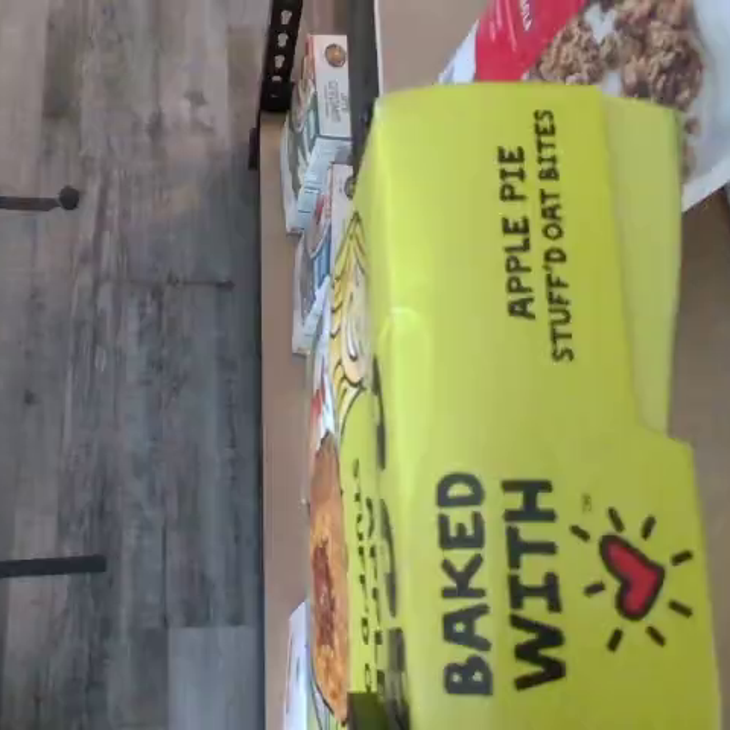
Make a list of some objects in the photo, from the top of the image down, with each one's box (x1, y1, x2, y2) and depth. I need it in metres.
1. small white box: [280, 35, 351, 233], 0.921 m
2. small white box: [292, 164, 354, 354], 0.933 m
3. small white box: [283, 602, 312, 730], 0.848 m

